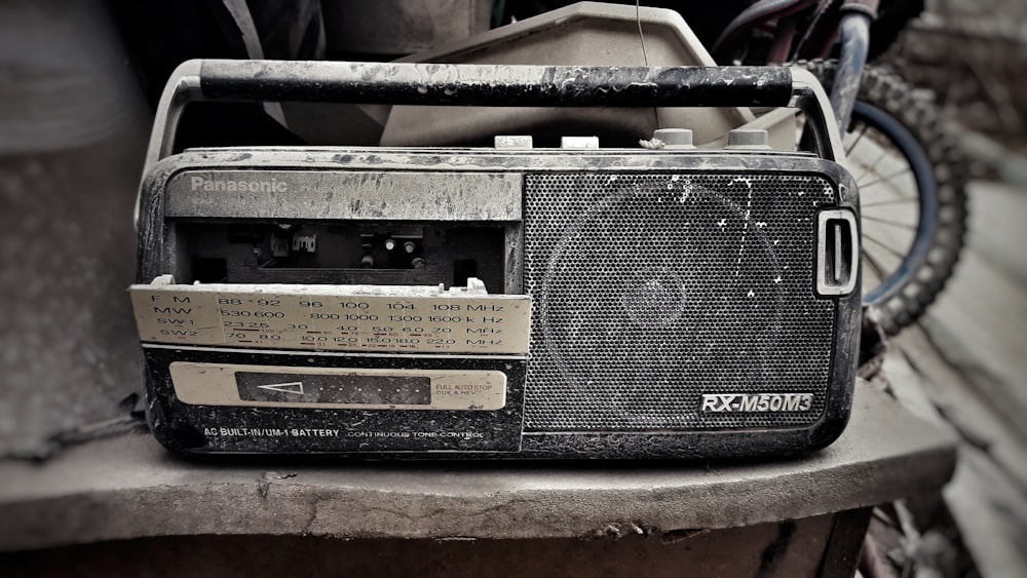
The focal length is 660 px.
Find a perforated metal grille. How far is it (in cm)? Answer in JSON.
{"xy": [673, 300], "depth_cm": 30.1}
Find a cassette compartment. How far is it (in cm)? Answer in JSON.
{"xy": [338, 252], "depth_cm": 30.4}
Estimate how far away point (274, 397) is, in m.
0.300
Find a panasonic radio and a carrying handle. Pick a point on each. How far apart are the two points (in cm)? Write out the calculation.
Panasonic radio: at (495, 276), depth ~ 30.5 cm
Carrying handle: at (493, 90), depth ~ 31.1 cm
Offset in the image plane ~ 8.8 cm
Depth offset = 31.1 - 30.5 = 0.6 cm
Total distance = sqrt(offset in the image plane**2 + depth offset**2) = sqrt(8.8**2 + 0.6**2) = 8.8 cm
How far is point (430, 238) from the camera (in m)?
0.302
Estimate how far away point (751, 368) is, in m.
0.309
